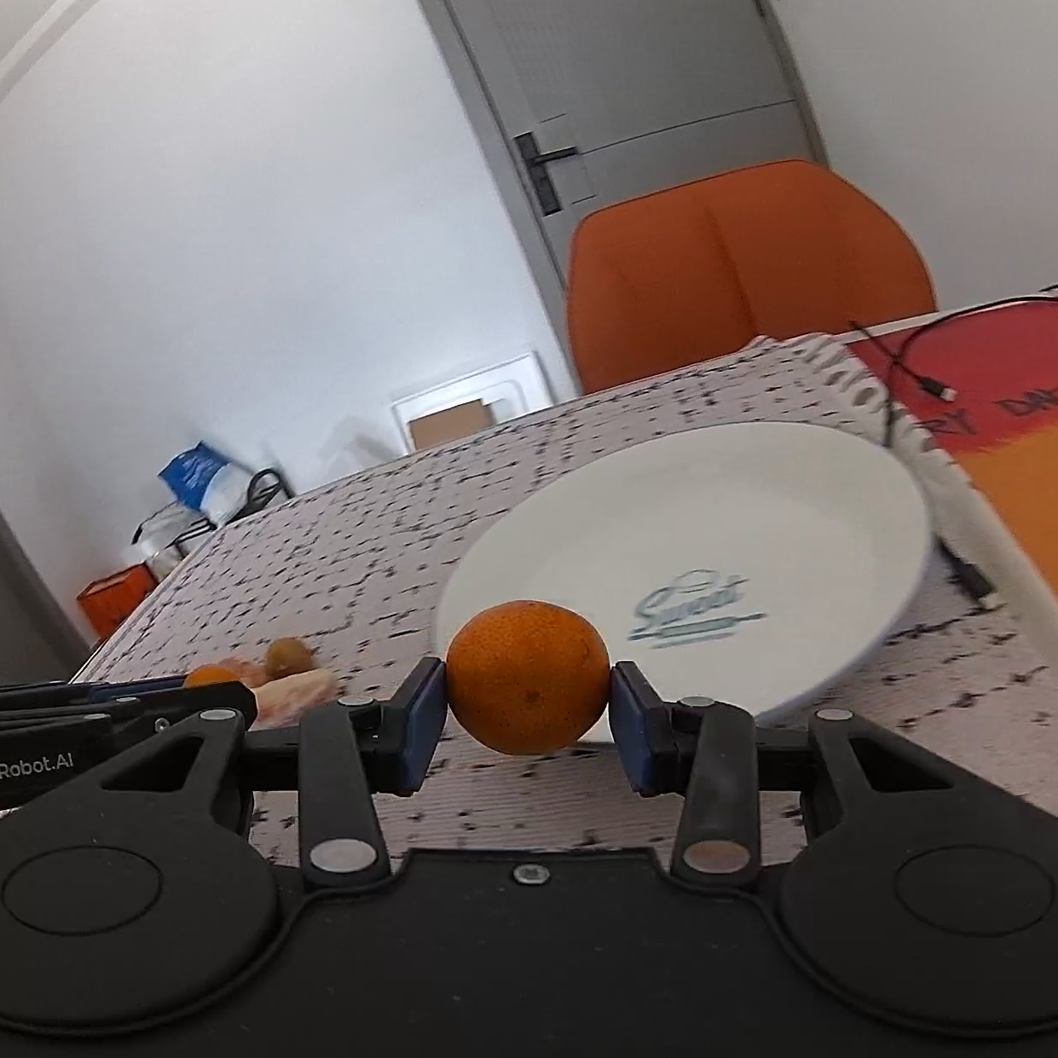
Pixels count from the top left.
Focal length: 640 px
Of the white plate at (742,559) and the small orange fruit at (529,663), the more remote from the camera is the white plate.
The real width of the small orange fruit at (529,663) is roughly 1.3 inches.
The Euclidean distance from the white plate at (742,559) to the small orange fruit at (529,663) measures 7.0 inches.
